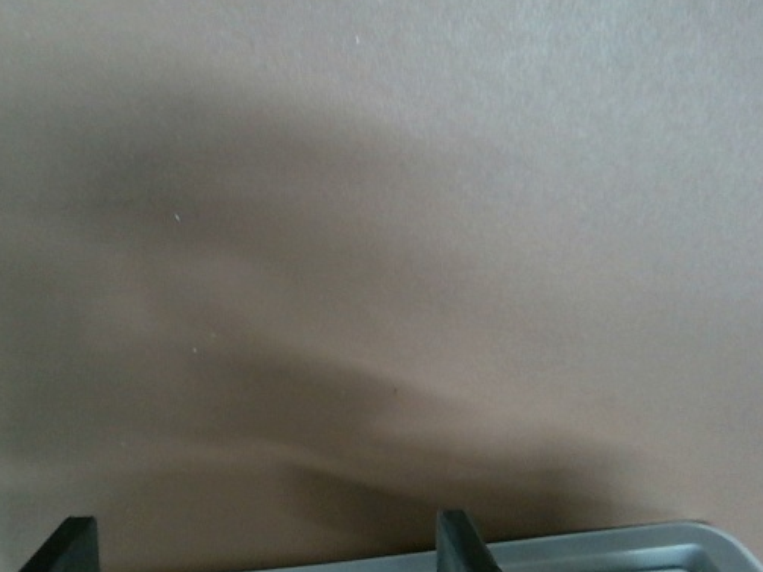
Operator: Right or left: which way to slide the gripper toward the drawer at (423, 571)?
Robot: right
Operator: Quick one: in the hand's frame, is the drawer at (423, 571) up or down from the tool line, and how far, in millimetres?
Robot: down 32 mm
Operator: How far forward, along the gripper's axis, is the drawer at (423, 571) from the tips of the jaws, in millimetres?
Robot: 34 mm
